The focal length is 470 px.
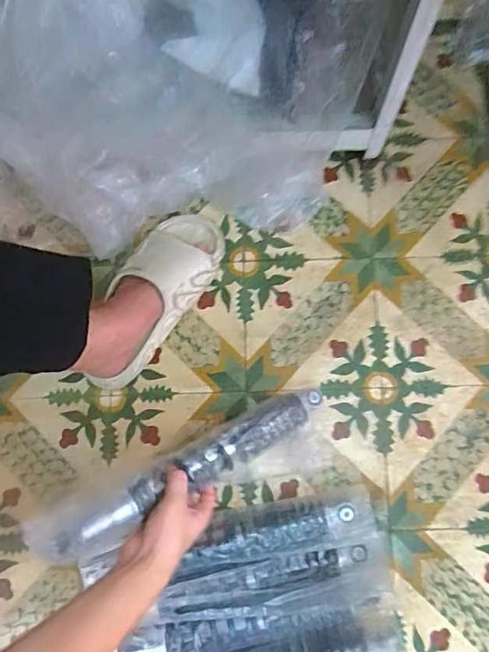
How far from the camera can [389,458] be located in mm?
667

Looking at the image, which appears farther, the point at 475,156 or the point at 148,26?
the point at 475,156

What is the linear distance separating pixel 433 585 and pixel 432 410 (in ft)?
0.781

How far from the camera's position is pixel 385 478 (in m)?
0.663

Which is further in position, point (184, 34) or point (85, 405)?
point (85, 405)

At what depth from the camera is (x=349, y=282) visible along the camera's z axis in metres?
0.710

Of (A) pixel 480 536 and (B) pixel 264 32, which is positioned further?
(A) pixel 480 536

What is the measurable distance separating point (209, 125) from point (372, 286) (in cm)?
32.8

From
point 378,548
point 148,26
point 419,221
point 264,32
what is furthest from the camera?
point 419,221

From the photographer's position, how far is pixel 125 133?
622mm

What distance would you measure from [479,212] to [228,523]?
1.959 feet

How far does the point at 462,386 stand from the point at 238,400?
332 mm

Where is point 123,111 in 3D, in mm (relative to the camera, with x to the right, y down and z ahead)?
(-154, -277, 613)

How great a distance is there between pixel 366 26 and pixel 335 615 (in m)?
0.703

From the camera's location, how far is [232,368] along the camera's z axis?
70.5cm

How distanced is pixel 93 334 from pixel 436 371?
18.92 inches

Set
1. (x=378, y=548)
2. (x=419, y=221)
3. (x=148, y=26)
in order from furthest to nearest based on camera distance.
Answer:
(x=419, y=221)
(x=378, y=548)
(x=148, y=26)

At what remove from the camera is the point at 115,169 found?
630 mm

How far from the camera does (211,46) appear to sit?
1.858 ft

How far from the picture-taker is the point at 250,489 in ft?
2.233

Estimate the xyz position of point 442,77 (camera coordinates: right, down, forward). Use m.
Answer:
(0.327, -0.412, 0.741)

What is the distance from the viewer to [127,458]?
2.283 ft

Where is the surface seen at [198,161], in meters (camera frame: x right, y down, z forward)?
(-0.061, -0.224, 0.637)
